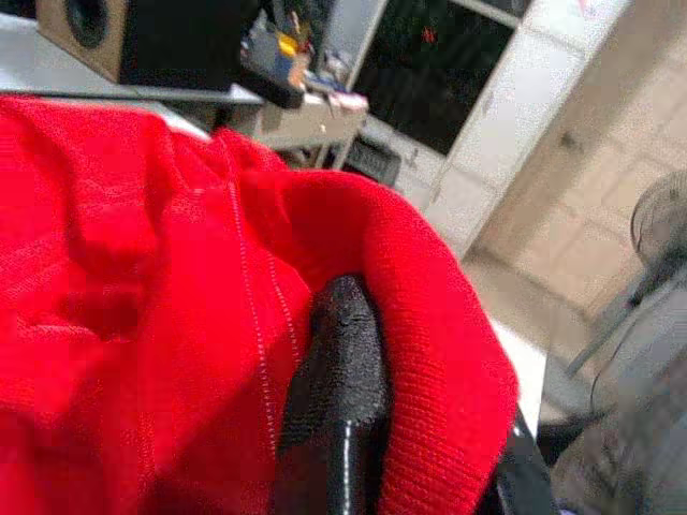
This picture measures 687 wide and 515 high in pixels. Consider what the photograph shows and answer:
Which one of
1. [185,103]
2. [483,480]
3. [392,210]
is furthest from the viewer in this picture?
[185,103]

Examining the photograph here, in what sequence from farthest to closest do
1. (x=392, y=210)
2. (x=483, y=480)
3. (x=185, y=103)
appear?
1. (x=185, y=103)
2. (x=392, y=210)
3. (x=483, y=480)

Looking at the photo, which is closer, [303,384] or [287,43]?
[303,384]

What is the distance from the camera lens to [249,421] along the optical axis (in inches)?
3.13

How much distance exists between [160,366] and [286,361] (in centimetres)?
2.5

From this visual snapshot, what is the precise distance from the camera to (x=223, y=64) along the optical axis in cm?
85.5

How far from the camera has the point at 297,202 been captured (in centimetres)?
10.6

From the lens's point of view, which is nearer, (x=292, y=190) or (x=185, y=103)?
(x=292, y=190)

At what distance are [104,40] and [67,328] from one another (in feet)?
2.444

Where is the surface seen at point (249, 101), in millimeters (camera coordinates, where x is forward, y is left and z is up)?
(920, 200, 333)

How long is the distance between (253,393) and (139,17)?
770 millimetres

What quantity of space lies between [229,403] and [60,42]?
2.916ft

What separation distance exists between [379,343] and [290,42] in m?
1.057

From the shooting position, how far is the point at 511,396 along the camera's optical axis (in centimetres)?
5.9

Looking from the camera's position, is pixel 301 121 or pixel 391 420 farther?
pixel 301 121

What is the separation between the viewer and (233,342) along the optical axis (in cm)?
8.9

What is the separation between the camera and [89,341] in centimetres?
10.7

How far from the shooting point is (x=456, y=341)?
2.38 inches

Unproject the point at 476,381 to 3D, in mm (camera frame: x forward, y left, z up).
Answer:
(58, -18, -16)

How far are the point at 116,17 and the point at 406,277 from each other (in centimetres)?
77.9

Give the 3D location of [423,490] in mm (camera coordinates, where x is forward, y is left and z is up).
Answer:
(52, -10, -28)

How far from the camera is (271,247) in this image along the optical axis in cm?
10.8

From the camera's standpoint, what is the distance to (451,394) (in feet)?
0.183
